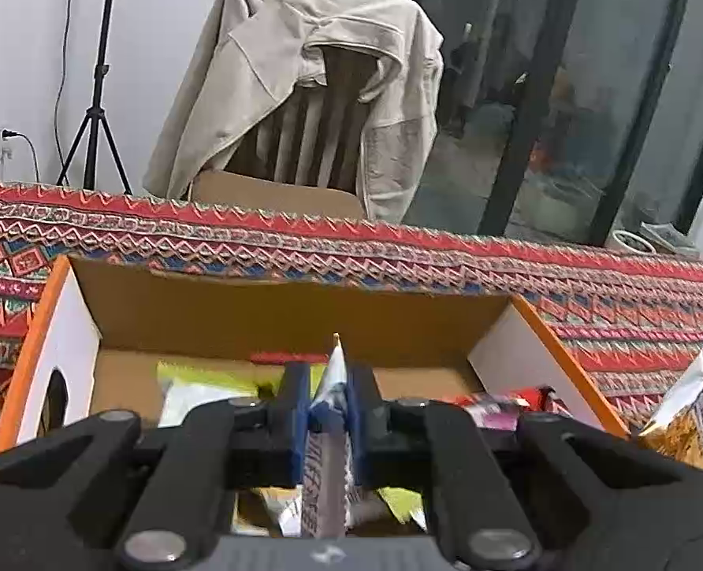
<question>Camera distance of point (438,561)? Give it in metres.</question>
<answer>0.060 metres</answer>
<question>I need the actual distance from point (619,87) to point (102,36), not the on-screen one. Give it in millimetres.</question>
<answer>1984 millimetres</answer>
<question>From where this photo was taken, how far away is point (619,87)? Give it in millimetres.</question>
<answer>2189 millimetres</answer>
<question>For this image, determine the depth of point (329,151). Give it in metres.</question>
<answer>1.282 metres</answer>
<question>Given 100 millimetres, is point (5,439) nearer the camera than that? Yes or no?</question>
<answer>No</answer>
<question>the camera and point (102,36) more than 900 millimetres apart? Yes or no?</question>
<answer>Yes</answer>
